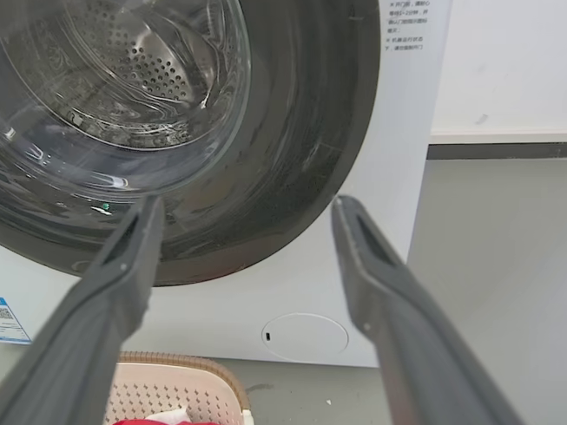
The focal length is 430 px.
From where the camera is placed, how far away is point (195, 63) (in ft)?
1.332

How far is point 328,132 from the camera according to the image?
0.344 m

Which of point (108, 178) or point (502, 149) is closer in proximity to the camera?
point (108, 178)

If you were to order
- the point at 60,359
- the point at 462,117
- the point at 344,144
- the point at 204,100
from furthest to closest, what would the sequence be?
the point at 462,117 > the point at 204,100 > the point at 344,144 > the point at 60,359

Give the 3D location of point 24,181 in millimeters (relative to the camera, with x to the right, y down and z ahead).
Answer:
(-279, -33, 431)

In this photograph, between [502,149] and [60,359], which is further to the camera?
[502,149]

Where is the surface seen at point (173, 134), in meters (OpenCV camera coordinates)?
(-0.119, -0.085, 0.446)

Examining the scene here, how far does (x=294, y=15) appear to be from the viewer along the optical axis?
11.78 inches

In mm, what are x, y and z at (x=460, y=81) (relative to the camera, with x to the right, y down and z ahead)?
(393, -294, 978)

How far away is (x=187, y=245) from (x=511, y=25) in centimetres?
84.0

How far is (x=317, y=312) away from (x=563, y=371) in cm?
37.8

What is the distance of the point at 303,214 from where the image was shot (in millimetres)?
395

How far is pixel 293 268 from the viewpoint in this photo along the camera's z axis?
20.06 inches

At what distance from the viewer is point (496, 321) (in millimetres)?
719

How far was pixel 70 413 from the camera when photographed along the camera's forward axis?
0.211ft

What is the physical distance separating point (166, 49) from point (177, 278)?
24.2cm

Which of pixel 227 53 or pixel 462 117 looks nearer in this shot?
pixel 227 53

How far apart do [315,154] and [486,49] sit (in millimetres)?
762

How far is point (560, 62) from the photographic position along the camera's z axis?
94.1cm

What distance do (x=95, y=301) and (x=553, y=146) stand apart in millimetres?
1205

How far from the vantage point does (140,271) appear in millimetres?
91

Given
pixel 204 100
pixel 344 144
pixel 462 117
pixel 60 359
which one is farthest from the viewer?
pixel 462 117

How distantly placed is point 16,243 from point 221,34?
0.330 metres
